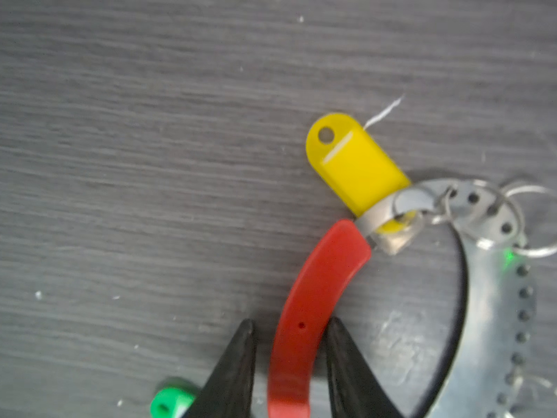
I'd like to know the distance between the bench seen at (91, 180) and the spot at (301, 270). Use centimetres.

approx 9.4 centimetres

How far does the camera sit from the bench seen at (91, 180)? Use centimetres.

It's roughly 10.1 centimetres from the lens.

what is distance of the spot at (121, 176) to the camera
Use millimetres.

About 99 millimetres from the camera.

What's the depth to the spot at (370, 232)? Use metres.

I'd say 0.086 metres.

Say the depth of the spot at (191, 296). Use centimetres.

Somewhere near 10.2 centimetres.

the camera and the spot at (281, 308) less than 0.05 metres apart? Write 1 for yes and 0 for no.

0

